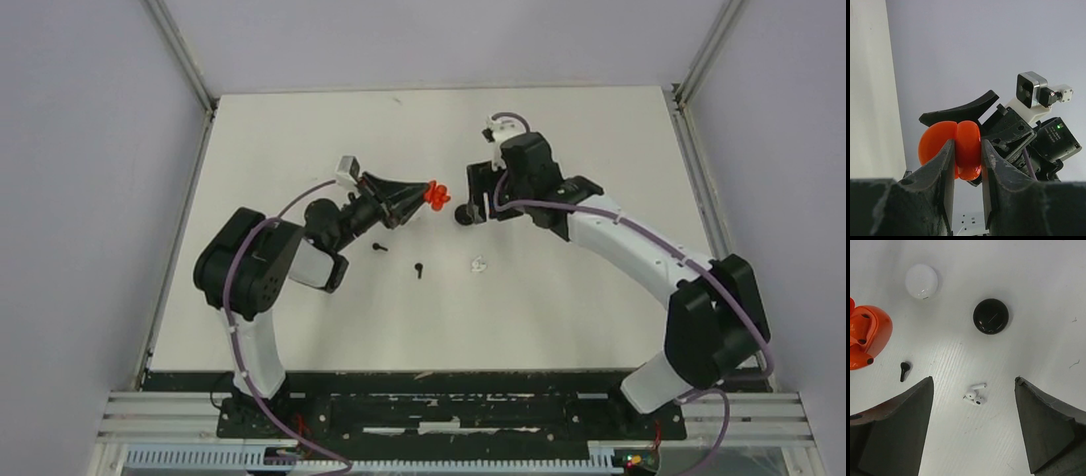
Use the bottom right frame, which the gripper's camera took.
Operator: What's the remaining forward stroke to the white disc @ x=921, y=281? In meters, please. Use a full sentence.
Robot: Measured along the approach axis, the fingertips are short of the white disc @ x=921, y=281 by 0.178 meters.
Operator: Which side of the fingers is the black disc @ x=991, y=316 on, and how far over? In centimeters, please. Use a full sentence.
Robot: For the fingers to line up with the black disc @ x=991, y=316, the hand should shift 2.2 centimeters to the right.
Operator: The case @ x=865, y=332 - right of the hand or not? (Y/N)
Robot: N
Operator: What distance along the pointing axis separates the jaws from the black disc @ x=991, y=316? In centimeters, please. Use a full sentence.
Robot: To be level with the black disc @ x=991, y=316, the gripper must still advance 12.5 centimeters.
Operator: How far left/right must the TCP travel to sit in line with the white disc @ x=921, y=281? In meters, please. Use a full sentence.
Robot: Lining my fingers up with the white disc @ x=921, y=281 takes a sideways move of 0.075 meters to the left.
